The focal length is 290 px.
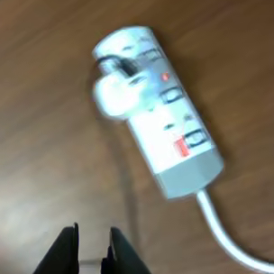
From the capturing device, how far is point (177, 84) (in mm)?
333

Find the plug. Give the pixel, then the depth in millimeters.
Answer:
(114, 94), 301 millimeters

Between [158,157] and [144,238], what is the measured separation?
0.094 metres

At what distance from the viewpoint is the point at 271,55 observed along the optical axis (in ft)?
1.051

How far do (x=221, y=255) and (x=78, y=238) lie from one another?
15.9cm

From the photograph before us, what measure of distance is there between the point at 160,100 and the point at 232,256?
0.561ft

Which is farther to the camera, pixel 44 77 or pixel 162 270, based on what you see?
pixel 44 77

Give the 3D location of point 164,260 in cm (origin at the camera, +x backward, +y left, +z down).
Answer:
(-32.1, -2.8, 13.2)

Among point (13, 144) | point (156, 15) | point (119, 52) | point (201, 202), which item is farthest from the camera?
point (13, 144)

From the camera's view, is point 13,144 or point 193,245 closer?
point 193,245

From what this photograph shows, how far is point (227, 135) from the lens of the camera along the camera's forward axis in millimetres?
321

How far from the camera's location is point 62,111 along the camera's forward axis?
1.255ft

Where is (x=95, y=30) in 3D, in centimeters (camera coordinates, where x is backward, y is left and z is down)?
(-38.5, 5.5, -14.3)

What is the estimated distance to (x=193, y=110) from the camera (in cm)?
32.8

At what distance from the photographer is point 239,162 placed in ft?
1.031

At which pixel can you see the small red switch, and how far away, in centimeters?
[181,147], 30.9 centimeters

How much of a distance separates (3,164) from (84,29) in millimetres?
222

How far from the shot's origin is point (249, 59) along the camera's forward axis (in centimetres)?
32.6

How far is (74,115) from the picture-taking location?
1.235 ft
